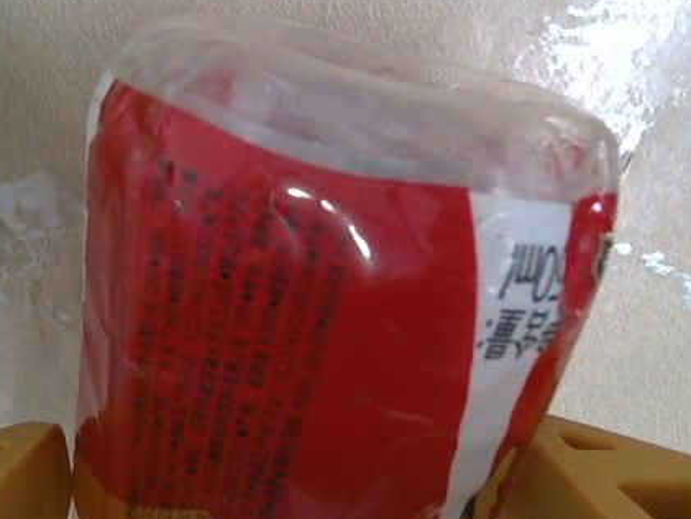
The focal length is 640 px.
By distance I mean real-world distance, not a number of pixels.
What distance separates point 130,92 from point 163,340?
2.5 cm

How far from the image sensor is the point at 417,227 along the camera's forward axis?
0.196 ft

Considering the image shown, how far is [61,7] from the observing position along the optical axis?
0.097m

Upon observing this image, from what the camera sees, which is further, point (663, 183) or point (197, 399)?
point (663, 183)

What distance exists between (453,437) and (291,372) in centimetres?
1.8

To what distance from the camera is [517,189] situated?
0.198 feet

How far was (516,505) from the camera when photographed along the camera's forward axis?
0.091 m

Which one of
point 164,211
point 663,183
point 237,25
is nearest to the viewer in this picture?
point 164,211

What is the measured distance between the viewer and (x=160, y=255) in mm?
61

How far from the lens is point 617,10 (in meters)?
0.114

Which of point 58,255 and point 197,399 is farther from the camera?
point 58,255

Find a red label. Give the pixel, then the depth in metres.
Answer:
(325,345), 0.064 metres

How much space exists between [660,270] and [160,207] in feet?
0.362

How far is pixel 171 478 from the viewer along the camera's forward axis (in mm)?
72

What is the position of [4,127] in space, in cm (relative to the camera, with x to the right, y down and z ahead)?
(-5.9, -2.3, 10.2)

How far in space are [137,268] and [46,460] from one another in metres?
0.040

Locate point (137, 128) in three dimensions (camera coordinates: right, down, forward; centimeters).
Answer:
(-2.0, -1.2, 5.8)

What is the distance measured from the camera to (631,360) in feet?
0.466
